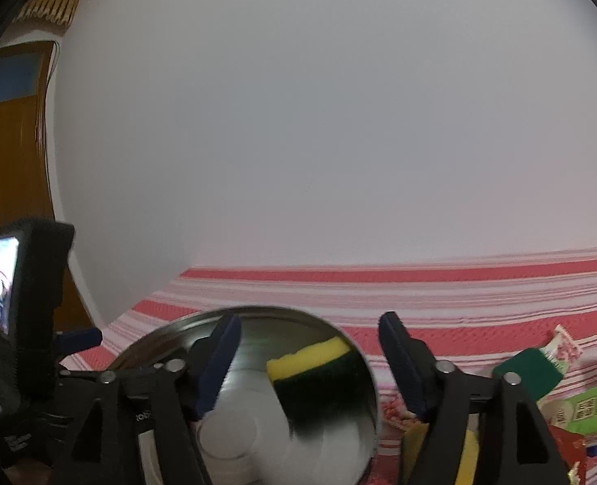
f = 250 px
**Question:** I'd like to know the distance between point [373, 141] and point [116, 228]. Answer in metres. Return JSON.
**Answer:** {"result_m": 0.879}

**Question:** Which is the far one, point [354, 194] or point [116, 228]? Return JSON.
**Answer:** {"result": "point [116, 228]"}

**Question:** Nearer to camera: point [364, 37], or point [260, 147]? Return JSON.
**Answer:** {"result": "point [364, 37]"}

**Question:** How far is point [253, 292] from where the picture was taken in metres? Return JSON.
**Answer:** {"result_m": 0.467}

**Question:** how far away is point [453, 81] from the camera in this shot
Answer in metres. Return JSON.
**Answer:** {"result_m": 0.310}

